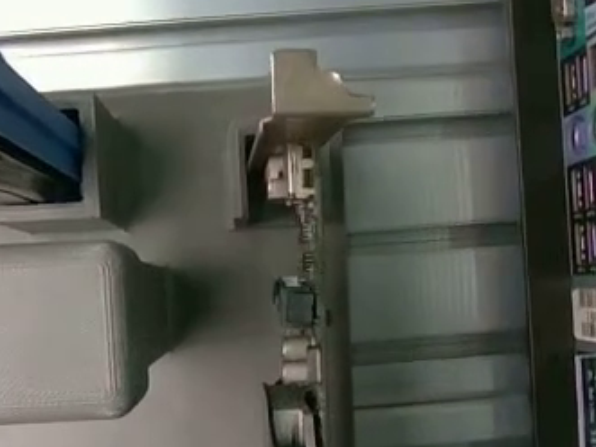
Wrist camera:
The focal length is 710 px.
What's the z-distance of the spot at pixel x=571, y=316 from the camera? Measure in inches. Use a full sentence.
From the lens, the spot at pixel x=571, y=316 is about 9.6 in away.
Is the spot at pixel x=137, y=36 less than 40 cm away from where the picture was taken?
Yes.
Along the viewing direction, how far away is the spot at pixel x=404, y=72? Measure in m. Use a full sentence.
Seen from the camera, the spot at pixel x=404, y=72 lies at a depth of 0.265 m.
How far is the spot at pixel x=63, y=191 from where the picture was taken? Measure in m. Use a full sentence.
The camera is separated from the spot at pixel x=63, y=191 by 0.212 m.
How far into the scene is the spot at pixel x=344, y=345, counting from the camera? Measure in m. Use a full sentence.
In this image, the depth of the spot at pixel x=344, y=345 is roughly 0.255 m.
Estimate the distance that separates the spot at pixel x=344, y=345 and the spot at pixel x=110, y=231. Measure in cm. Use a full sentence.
The vector from the spot at pixel x=344, y=345 to the spot at pixel x=110, y=231 has a length of 9.3 cm.
